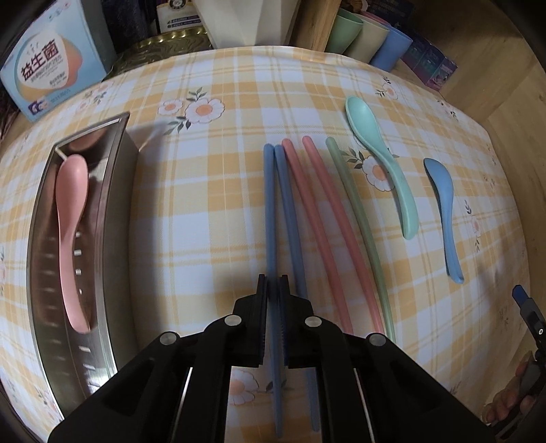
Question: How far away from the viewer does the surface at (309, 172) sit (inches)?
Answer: 6.3 in

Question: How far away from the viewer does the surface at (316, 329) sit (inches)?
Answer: 2.9 in

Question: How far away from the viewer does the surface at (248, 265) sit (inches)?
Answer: 5.3 in

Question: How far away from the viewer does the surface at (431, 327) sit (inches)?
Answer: 5.2 in

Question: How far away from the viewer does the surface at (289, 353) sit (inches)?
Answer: 2.6 in

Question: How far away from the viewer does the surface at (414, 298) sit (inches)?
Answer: 5.5 in

